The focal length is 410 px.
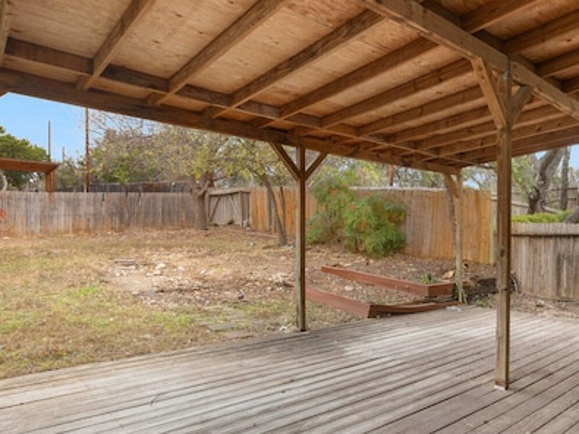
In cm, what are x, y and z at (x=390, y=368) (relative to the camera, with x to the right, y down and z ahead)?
(90, 134, 345)

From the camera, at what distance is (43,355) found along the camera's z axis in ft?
14.4

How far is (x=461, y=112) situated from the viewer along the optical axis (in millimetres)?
4463

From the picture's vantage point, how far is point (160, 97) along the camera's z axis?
4037 millimetres

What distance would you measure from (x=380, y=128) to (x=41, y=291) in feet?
19.4

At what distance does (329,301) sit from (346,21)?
15.7 ft

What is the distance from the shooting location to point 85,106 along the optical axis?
407cm

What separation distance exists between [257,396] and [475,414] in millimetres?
1548

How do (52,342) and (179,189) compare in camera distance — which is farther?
(179,189)

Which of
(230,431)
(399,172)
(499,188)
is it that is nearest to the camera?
(230,431)

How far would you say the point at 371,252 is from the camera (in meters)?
9.72

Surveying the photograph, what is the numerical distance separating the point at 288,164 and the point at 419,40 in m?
2.43

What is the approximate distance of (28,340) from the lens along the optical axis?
4.84 m

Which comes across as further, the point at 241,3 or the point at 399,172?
the point at 399,172

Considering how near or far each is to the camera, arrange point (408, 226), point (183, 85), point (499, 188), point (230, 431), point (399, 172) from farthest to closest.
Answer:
1. point (399, 172)
2. point (408, 226)
3. point (183, 85)
4. point (499, 188)
5. point (230, 431)

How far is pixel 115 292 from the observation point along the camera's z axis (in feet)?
23.9

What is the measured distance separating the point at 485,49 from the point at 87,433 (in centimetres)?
353

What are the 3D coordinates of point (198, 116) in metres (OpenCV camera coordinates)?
(-0.90, -1.04, 4.60)

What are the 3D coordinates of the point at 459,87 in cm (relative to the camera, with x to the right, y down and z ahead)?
(159, -120, 365)

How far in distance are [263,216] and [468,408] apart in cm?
1268

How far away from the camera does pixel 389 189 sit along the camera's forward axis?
399 inches

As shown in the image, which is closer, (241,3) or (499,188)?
(241,3)

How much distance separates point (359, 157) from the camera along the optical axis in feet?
19.2
